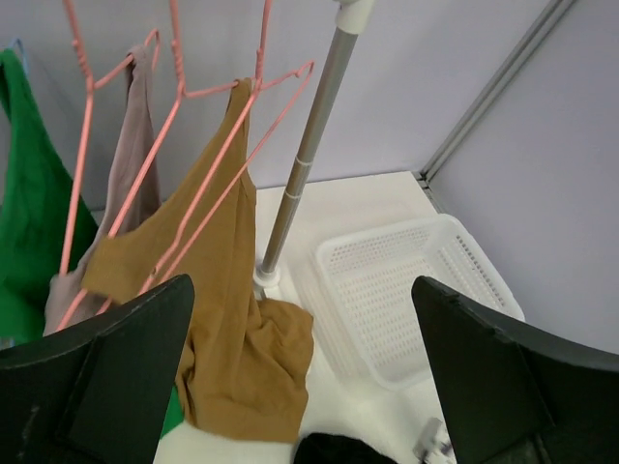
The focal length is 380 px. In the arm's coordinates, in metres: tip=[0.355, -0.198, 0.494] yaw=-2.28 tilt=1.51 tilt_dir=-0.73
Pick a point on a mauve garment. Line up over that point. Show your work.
Mauve garment: at (136, 139)
Spot straight below the gripper: (206, 445)
Gap right in the picture ≈ -0.136 m
Gap up in the picture ≈ 0.230 m
Picture right, in the arm's axes = (cos(yaw), sin(yaw)) = (cos(-2.28), sin(-2.28)) = (-0.651, -0.759)
Picture up, in the arm's axes = (-sin(yaw), cos(yaw)) = (0.759, -0.651)
Move = gap right * picture right + gap up * picture up = -0.136 * (-0.651, -0.759) + 0.230 * (0.759, -0.651) = (0.263, -0.047) m
Goal = tip + move = (0.355, -0.198) + (0.263, -0.047) = (0.618, -0.245) m
Length of the move = sqrt(0.263^2 + (-0.047)^2) = 0.267 m
Lined up already (within 0.02 m)? 0.267 >= 0.02, so no
